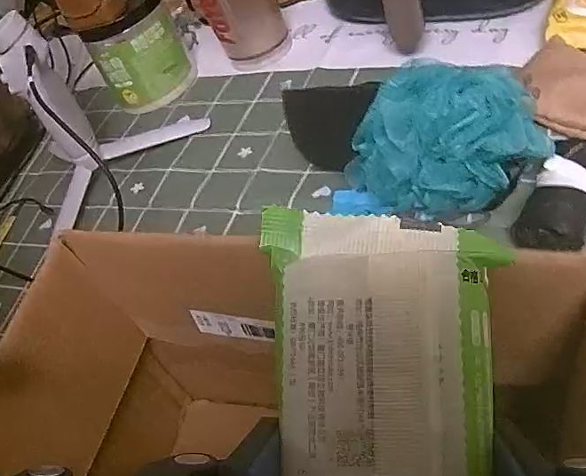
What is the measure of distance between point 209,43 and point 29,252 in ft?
1.081

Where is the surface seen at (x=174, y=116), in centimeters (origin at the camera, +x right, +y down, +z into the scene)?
(-12.6, -12.7, 68.9)

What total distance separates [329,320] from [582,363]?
0.150 meters

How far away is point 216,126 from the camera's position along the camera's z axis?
648mm

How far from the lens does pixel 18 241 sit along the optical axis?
639 mm

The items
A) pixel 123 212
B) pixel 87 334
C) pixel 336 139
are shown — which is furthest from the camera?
pixel 123 212

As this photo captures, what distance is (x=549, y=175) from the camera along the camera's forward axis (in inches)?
16.79

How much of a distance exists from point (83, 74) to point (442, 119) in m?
0.590

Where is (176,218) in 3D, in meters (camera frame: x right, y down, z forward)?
(-0.102, -0.018, 0.576)

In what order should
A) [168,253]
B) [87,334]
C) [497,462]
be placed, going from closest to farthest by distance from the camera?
[497,462] → [168,253] → [87,334]

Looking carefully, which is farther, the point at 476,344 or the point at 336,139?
the point at 336,139

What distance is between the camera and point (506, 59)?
582mm

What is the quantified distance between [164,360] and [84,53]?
0.638 m

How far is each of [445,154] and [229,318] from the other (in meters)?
0.187

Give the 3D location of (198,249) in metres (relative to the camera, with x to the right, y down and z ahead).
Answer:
(-0.042, 0.005, 0.297)

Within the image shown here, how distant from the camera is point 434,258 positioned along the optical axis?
0.439 ft

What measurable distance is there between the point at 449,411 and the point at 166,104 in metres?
0.637

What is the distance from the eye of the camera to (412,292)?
0.432 ft

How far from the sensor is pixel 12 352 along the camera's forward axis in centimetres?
29.4

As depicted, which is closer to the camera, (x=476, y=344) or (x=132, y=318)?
(x=476, y=344)

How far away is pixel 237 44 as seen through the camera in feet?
2.235

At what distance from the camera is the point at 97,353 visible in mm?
342

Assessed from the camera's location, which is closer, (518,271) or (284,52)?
(518,271)
